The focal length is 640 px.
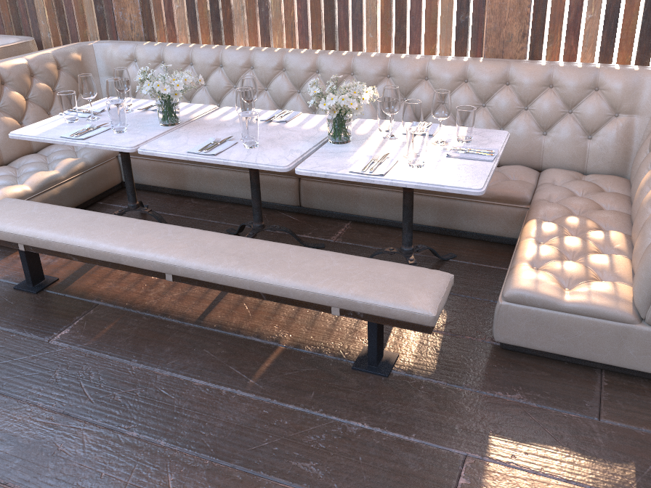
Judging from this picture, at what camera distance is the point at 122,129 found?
321 centimetres

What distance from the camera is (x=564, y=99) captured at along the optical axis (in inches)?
139

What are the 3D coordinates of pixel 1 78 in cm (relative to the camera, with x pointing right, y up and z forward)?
(-205, 105, 405)

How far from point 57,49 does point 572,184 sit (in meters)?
3.52

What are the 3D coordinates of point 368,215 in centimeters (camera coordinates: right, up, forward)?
(24, 17, 369)

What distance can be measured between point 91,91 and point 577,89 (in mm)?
2620

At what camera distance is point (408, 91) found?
12.6 ft

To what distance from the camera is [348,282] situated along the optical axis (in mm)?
2387

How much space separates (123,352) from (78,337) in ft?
0.84

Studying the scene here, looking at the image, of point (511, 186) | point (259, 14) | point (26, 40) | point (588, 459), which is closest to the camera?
point (588, 459)

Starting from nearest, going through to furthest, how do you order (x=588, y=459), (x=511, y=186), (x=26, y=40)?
(x=588, y=459) < (x=511, y=186) < (x=26, y=40)

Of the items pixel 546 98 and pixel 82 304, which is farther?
pixel 546 98

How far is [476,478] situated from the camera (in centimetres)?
207

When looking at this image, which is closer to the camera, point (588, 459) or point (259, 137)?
point (588, 459)

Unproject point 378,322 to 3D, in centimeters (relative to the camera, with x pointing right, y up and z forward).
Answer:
(19, -28, 233)

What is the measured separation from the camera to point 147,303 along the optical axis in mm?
3052

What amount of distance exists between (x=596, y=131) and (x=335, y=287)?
2004 millimetres

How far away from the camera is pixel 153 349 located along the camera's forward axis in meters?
2.73

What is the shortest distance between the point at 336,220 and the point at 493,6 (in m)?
1.56

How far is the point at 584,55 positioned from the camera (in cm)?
360

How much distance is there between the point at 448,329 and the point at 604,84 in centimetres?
170

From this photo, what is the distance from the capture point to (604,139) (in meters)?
3.46
